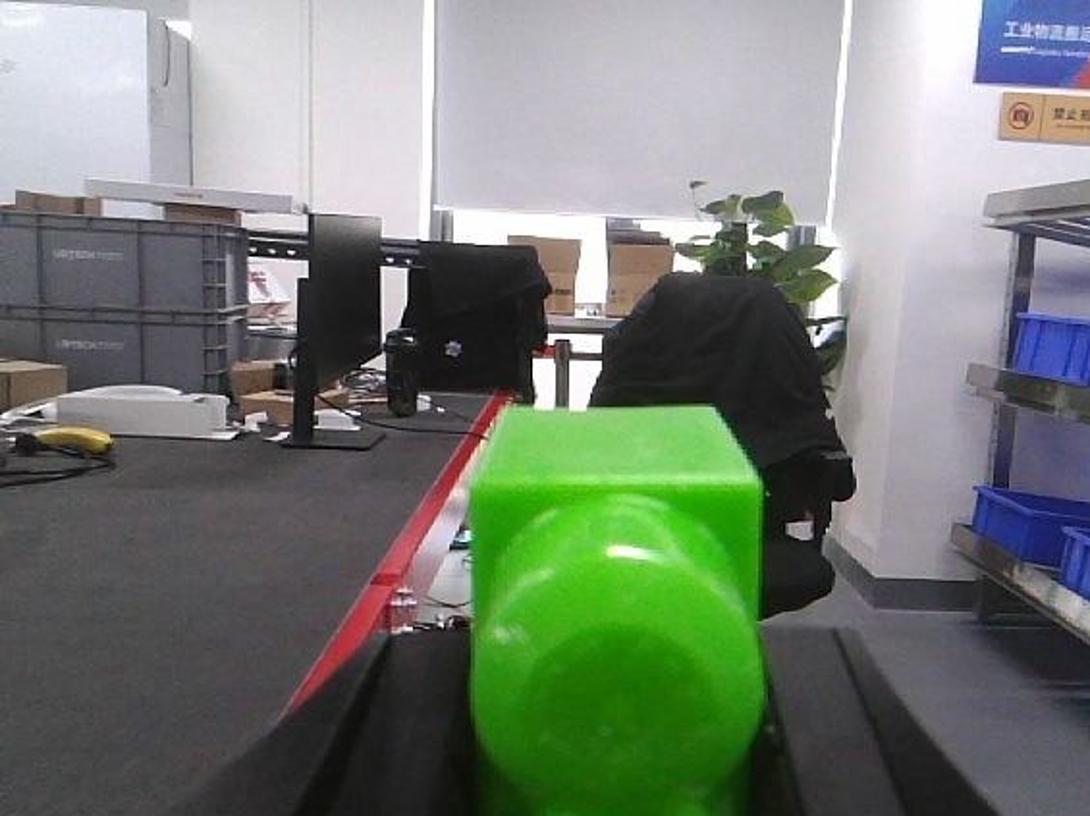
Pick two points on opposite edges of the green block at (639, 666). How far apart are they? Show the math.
Actual size ≈ 2.7 cm
Edge pixels: (473, 666), (761, 666)
Apparent size = 761 − 473 = 288 px
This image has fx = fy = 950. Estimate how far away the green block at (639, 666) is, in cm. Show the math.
Depth = focal length × actual size / apparent size = 950 × 2.7 / 288 = 8.9 cm
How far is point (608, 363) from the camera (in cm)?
240.0
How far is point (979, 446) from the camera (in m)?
2.979
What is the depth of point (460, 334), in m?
2.554
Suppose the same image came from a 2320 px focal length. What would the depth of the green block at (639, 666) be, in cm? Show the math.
Depth = focal length × actual size / apparent size = 2320 × 2.7 / 288 = 21.8 cm
